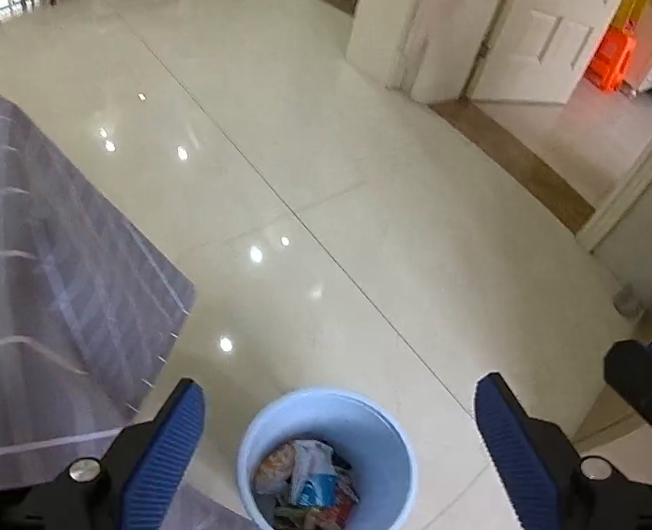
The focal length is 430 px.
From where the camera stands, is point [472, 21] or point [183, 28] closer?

point [472, 21]

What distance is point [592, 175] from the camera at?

about 1.65 m

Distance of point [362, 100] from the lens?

about 1.58 m

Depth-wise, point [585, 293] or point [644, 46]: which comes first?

point [585, 293]

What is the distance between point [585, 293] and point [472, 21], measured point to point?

about 1.09 m

